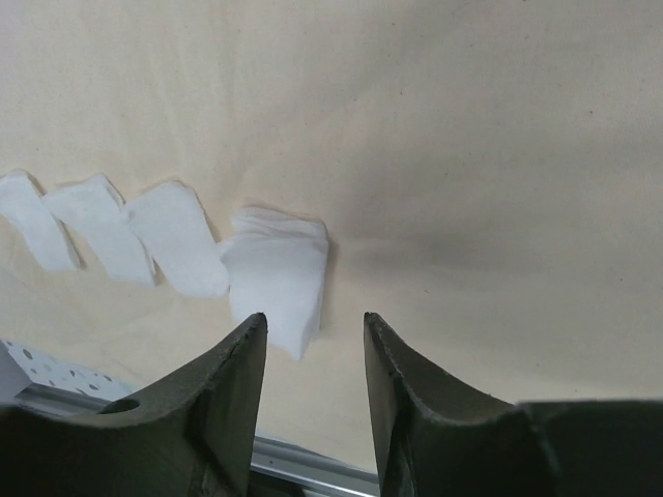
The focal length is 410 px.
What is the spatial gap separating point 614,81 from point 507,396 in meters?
0.138

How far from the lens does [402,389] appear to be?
0.080 metres

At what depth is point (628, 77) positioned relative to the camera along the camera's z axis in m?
0.111

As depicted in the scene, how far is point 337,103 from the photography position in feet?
0.480

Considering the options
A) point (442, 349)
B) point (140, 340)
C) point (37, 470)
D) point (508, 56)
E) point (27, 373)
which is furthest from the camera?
point (27, 373)

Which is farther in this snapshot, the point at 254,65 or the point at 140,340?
the point at 140,340

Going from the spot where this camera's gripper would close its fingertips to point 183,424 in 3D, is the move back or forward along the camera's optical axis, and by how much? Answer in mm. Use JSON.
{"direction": "back", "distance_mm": 87}

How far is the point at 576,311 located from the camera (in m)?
0.153

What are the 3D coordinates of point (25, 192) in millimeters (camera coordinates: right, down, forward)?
(-190, -36, 242)

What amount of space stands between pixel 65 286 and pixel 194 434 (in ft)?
0.931

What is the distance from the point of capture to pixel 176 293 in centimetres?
24.5

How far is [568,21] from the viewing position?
4.33 inches

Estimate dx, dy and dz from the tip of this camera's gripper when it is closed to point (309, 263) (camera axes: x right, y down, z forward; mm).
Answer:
(-5, -19, 41)

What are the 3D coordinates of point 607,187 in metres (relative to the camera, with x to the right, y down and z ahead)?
(0.086, -0.020, 0.127)

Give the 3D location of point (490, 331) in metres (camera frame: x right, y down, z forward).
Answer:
(0.065, 0.034, 0.173)

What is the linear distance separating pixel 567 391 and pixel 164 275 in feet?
0.717

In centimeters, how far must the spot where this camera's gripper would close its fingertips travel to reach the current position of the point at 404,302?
5.0

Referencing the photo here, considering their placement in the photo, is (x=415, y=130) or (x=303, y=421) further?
(x=303, y=421)

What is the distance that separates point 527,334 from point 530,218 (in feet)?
0.176

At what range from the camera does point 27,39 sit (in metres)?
0.186

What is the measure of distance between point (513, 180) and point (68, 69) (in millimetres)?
201

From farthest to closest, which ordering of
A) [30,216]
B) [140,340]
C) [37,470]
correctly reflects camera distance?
1. [140,340]
2. [30,216]
3. [37,470]

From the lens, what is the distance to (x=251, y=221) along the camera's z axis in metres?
0.189

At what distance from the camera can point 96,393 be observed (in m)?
0.394

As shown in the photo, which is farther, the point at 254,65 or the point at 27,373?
the point at 27,373

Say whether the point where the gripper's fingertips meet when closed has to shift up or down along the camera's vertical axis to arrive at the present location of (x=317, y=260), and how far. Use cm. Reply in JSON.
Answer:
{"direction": "up", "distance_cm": 2.1}

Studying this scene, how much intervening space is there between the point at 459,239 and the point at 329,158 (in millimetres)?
59
